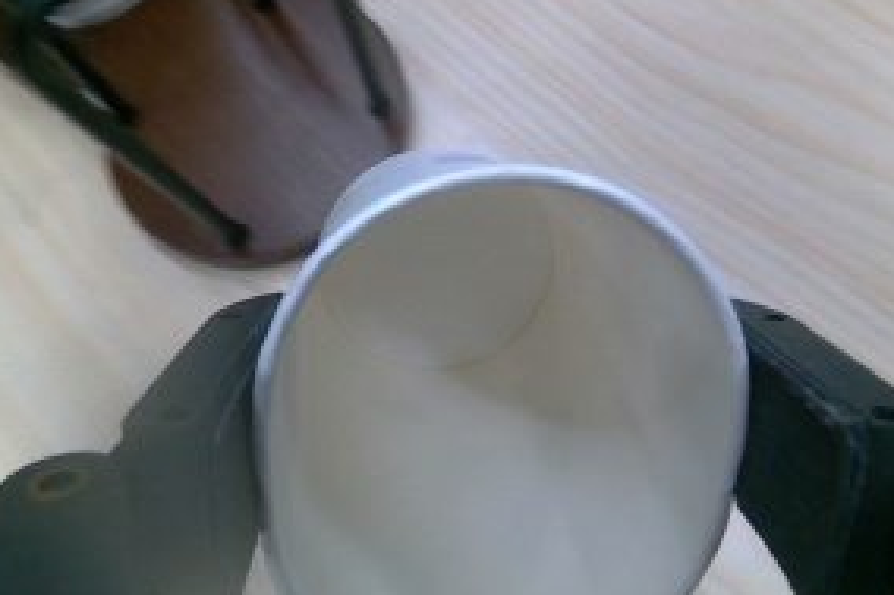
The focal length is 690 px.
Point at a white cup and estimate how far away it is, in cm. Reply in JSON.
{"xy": [502, 385], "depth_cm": 14.8}
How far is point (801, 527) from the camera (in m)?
0.07
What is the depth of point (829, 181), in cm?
21.6
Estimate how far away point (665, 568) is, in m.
0.09
